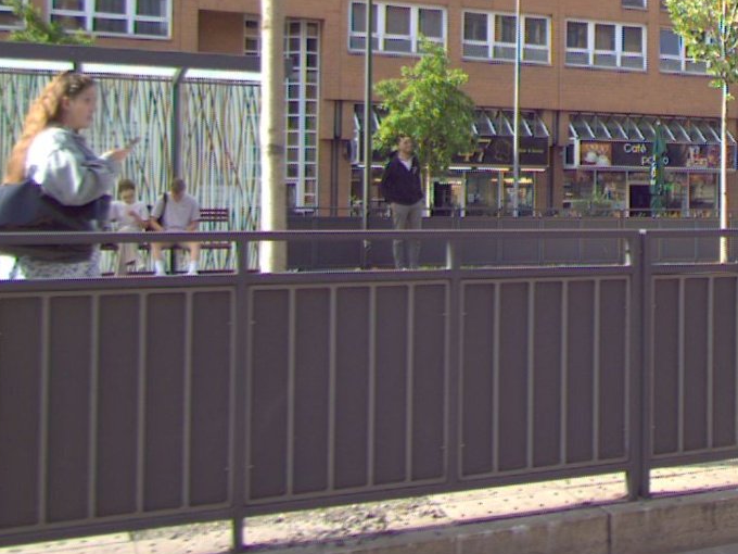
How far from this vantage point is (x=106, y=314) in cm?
344

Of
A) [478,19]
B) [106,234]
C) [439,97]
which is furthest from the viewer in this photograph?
[478,19]

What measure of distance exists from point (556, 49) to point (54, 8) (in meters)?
16.0

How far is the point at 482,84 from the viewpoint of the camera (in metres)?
36.8

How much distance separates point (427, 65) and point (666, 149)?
513 inches

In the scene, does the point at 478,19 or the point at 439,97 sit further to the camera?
the point at 478,19

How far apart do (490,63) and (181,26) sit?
999 cm

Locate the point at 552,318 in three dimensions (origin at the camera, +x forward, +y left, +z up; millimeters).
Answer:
(3831, -660, -149)

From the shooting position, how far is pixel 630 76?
3811 centimetres

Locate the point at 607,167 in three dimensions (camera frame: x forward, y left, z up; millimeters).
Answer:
(39179, -8852, 3857)

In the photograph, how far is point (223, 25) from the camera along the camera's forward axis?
3599 centimetres

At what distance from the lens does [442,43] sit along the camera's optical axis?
1436 inches

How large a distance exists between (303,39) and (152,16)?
253 inches

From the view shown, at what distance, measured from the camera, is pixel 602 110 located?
137ft

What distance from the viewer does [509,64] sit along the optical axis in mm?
36996

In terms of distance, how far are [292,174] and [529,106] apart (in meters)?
8.66

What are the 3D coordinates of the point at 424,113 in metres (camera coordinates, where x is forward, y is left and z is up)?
(29.41, -1.52, 4.28)

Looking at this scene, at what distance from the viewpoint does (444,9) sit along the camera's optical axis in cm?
3633

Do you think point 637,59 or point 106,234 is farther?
point 637,59

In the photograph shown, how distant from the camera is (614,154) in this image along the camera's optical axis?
123ft

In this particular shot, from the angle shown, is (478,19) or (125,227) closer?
(125,227)

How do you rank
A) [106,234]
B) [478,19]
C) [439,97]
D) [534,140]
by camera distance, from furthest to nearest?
[478,19], [534,140], [439,97], [106,234]

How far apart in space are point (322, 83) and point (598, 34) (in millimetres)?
10477
